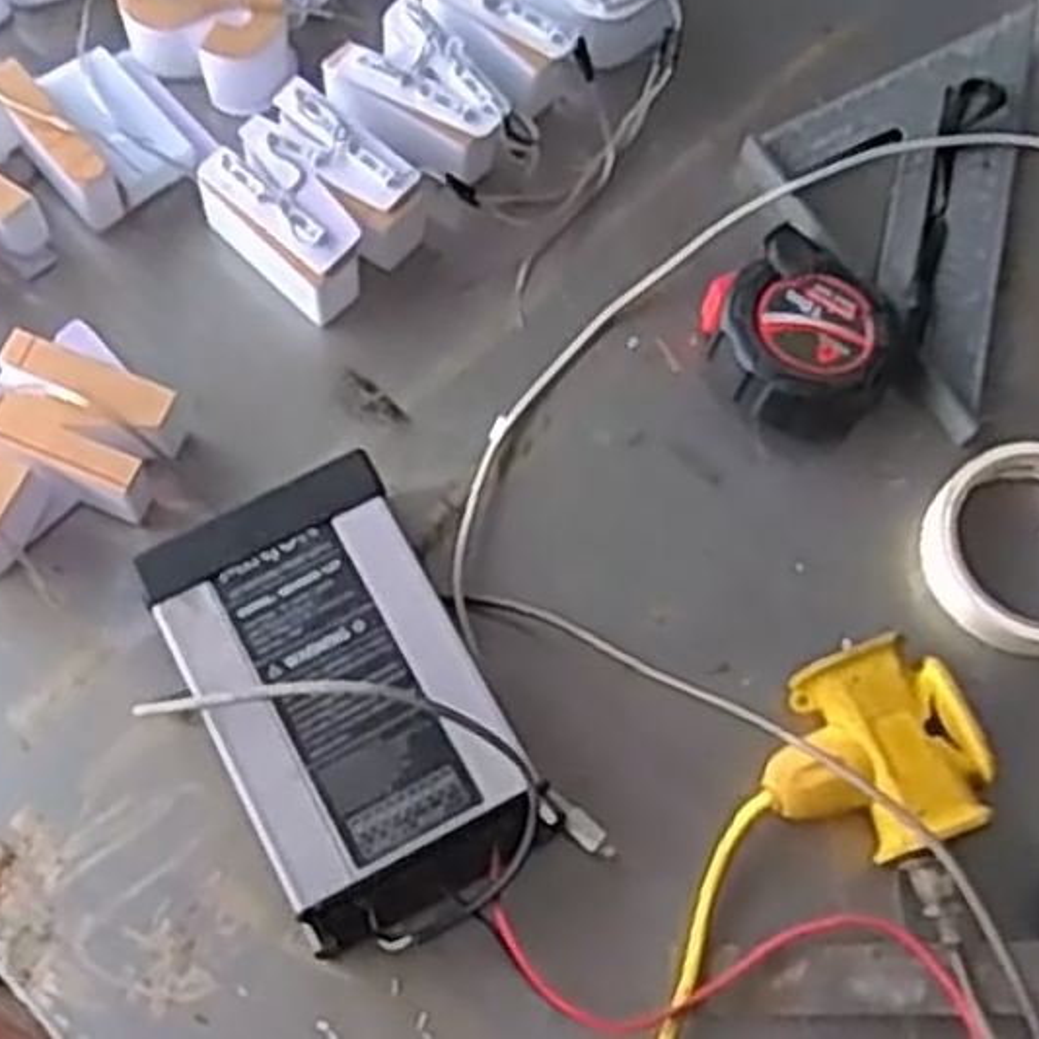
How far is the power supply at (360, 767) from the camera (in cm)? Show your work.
Edge pixels: (240, 505), (442, 917)
Actual span ≈ 18.9 cm
Span in the image = √((442 − 240)² + (917 − 505)²) = 459 px
Focal length ≈ 1460 px
Depth = focal length × actual span ÷ span in the image = 1460 × 18.9 ÷ 459 = 60.1 cm
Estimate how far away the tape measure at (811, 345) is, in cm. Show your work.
Edge pixels: (717, 276), (873, 405)
Actual span ≈ 9.2 cm
Span in the image = √((873 − 717)² + (405 − 276)²) = 202 px
Depth = focal length × actual span ÷ span in the image = 1460 × 9.2 ÷ 202 = 66.5 cm
